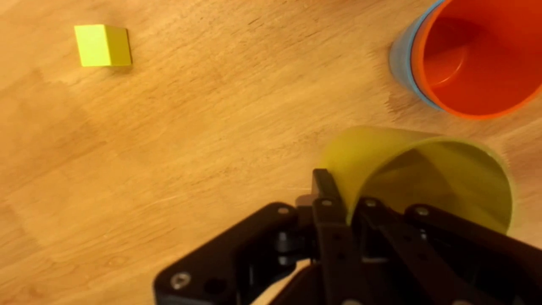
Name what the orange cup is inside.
A bluish-grey cup

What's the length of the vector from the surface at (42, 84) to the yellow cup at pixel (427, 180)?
Around 36.1 cm.

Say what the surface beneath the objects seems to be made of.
Light-coloured wood, or something with a wood-grain look

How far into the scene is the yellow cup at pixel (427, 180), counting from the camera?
I'd say 18.6 cm.

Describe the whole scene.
A black gripper reaches in from the bottom of the view and holds the edge of a yellow cup that lies tilted on its side. Behind it, an orange cup is nested in a bluish-grey one at the upper right, and a small yellow block sits at the upper left. Everything is above a light wood-grain surface.

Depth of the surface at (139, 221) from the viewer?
Somewhere near 35.1 cm.

